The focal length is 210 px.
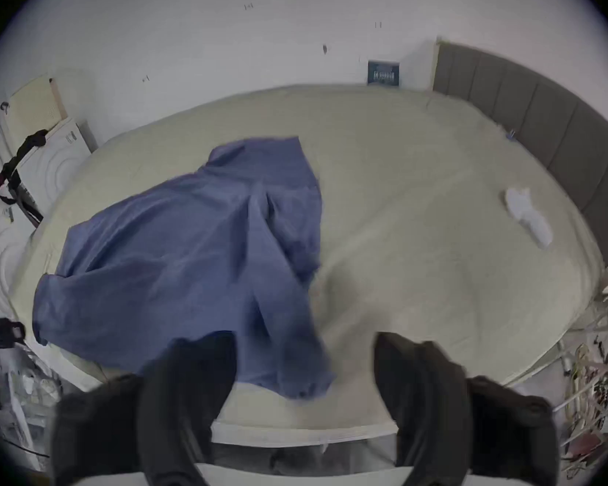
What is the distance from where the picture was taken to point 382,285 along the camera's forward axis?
0.713ft

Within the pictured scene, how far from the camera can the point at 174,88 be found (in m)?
0.79

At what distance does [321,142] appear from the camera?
400 mm

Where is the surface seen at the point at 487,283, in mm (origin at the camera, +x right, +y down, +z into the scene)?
(239, 54, 199)

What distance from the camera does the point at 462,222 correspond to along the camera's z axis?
25.7 cm

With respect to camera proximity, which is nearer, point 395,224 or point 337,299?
point 337,299

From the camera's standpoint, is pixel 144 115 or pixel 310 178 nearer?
pixel 310 178

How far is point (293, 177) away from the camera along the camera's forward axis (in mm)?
320

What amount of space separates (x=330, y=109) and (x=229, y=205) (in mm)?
452

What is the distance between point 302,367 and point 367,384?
6.5 cm

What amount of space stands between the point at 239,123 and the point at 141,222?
39.3cm

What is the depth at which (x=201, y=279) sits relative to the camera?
0.23 meters

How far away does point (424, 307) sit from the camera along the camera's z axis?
0.646 ft

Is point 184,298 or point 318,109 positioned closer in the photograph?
point 184,298

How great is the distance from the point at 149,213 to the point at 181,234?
0.10m

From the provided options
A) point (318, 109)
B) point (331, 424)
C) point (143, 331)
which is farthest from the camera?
point (318, 109)

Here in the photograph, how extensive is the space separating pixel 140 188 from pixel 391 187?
51.8 cm

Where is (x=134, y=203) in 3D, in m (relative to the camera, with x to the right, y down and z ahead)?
(-0.329, -0.077, 0.315)

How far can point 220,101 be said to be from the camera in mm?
773

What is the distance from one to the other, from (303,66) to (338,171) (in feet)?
2.93

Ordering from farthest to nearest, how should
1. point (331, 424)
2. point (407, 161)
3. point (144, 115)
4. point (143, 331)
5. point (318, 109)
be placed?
point (144, 115)
point (318, 109)
point (407, 161)
point (143, 331)
point (331, 424)

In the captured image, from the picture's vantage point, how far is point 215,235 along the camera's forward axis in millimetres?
258

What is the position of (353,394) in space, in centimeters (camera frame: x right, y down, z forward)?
(4.5, 14.0, 15.6)
